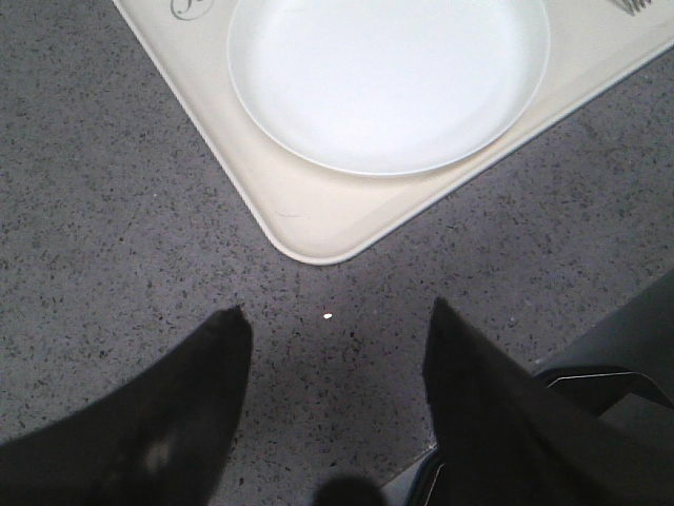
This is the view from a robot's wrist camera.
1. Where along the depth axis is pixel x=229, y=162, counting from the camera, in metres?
The camera sees pixel x=229, y=162 at a depth of 0.293 m.
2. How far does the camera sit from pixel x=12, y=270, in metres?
The z-distance from the camera to pixel x=12, y=270 is 0.286 m.
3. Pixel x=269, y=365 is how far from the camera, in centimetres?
The range from the camera to pixel x=269, y=365 is 25.5 cm.
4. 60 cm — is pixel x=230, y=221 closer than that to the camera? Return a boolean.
true
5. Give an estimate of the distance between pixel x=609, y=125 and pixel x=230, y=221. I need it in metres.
Measured in 3D, the distance from pixel x=609, y=125 to pixel x=230, y=221 is 0.216 m.
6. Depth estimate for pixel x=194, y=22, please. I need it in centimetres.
From the viewpoint of this photo, pixel x=194, y=22 is 33.9 cm away.
